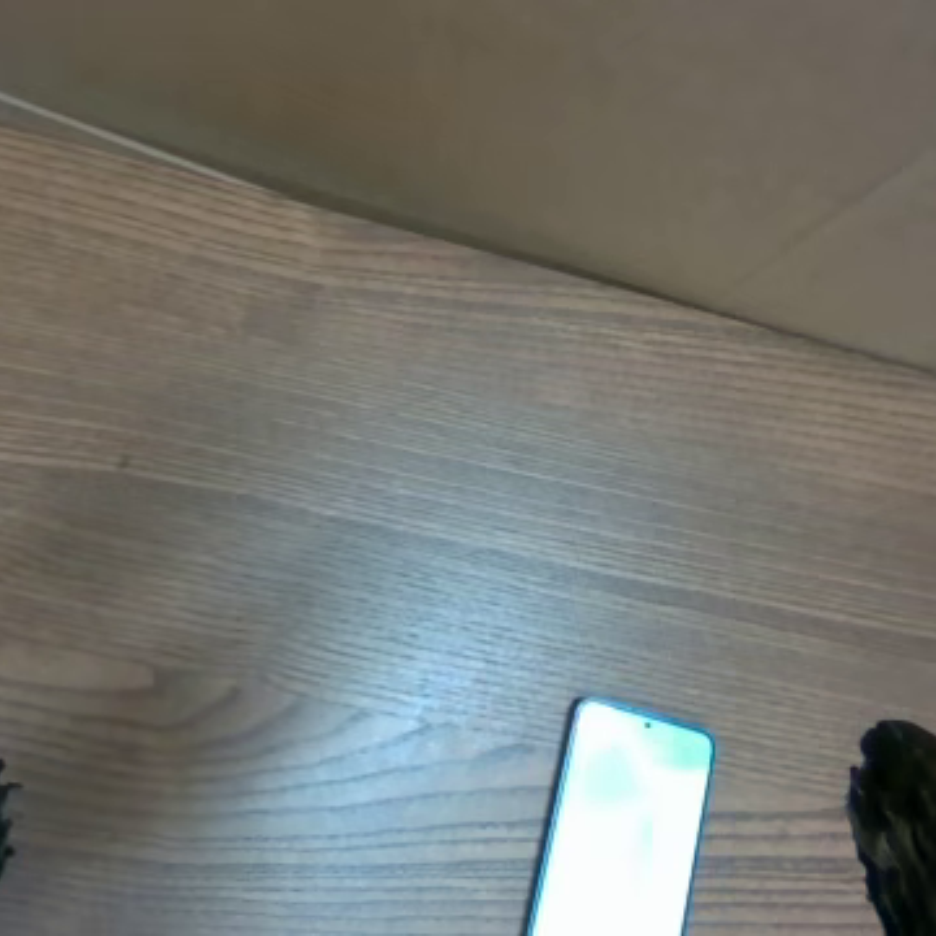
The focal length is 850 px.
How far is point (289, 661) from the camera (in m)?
0.404
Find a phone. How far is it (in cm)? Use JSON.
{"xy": [630, 794], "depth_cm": 41.1}
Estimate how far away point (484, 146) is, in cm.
38.4
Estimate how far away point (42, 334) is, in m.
0.417
